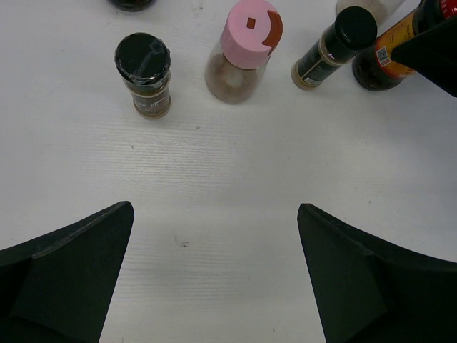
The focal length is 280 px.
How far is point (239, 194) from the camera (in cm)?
31.8
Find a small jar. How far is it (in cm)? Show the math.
Position in the image: (141, 56)
Edges: (121, 75), (169, 75)
Size in the image = 169 - 121 = 48 px
Physical size ≈ 3.5 cm
Distance = focal length × physical size / size in the image = 280 × 3.5 / 48 = 20.4 cm
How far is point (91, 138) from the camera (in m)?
0.295
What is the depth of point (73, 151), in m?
0.291
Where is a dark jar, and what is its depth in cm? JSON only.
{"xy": [376, 73], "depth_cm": 32.4}
